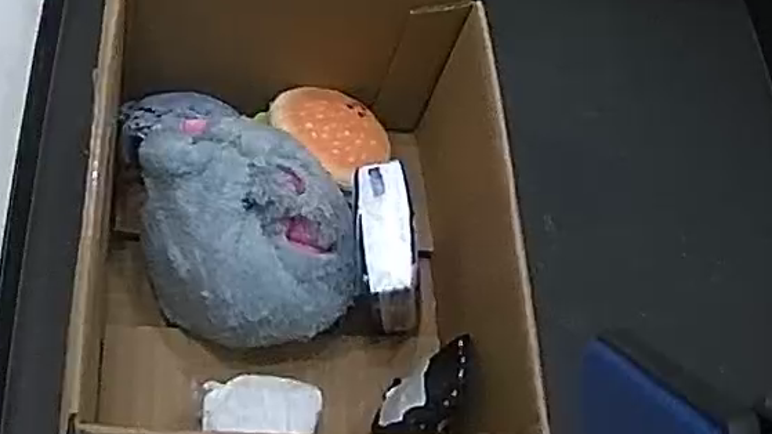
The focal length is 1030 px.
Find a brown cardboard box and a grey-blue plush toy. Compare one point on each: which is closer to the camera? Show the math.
Brown cardboard box: pixel (181, 26), depth ≈ 41.8 cm
Grey-blue plush toy: pixel (250, 245), depth ≈ 36.2 cm
Compare the depths: 36.2 < 41.8
Closer to the camera: grey-blue plush toy
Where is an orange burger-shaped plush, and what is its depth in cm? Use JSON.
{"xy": [334, 114], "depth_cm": 43.2}
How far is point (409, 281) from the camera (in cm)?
34.7
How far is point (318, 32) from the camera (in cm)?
42.1
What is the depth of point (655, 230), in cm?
46.2
